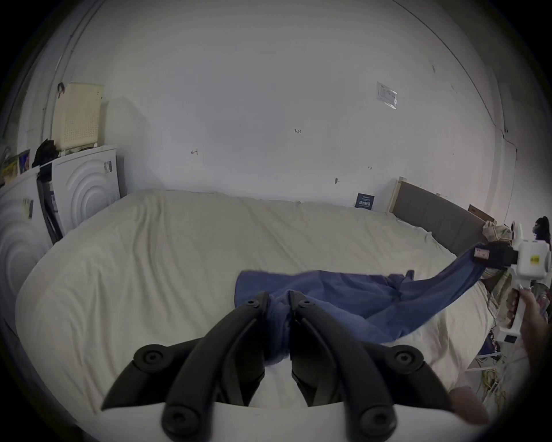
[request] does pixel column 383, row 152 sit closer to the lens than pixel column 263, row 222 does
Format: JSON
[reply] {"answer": false}
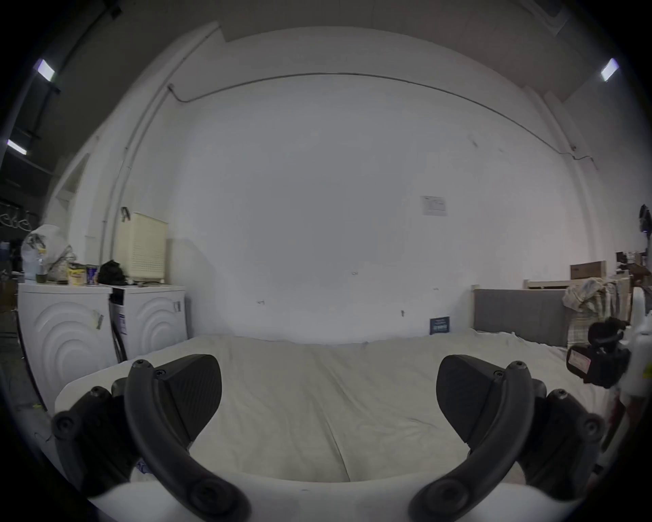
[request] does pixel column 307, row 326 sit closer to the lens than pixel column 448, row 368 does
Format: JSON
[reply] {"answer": false}
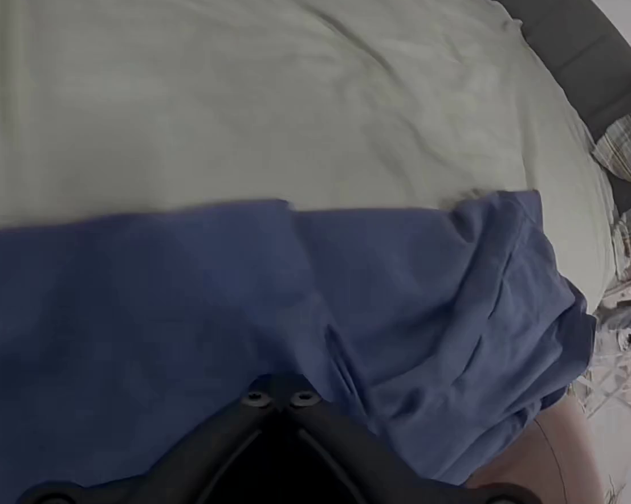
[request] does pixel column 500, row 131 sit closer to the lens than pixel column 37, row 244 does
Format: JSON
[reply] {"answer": false}
